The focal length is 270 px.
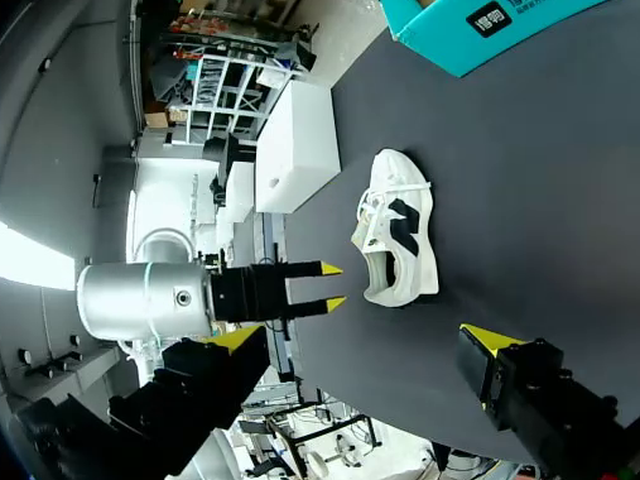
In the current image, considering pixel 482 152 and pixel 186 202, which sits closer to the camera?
pixel 482 152

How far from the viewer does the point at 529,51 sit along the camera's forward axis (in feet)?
0.731

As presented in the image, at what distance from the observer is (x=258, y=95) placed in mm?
3985

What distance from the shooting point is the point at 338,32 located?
89.90 inches

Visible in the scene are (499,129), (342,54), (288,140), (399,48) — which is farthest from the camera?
(342,54)

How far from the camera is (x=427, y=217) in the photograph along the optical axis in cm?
42.5

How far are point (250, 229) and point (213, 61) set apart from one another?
262.0cm

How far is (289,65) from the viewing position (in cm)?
300.2

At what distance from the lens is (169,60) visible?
238.7 cm

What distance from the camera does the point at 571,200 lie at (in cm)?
21.3

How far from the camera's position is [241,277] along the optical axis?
1.060 feet

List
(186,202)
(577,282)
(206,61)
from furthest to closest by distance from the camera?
1. (186,202)
2. (206,61)
3. (577,282)

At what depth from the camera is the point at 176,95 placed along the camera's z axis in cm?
305.5

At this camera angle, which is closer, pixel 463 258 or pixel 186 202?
pixel 463 258

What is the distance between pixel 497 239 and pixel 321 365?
2.379 ft

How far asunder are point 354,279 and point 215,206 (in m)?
4.166

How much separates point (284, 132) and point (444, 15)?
2.270ft

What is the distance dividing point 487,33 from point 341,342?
30.86 inches

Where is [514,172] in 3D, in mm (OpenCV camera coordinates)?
(266, -95, 287)

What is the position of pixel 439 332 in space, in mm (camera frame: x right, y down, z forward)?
(206, 167, 412)

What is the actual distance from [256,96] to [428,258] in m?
4.572

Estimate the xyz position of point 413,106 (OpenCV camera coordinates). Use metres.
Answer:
(0.177, -0.266, 0.455)

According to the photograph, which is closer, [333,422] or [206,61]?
[333,422]
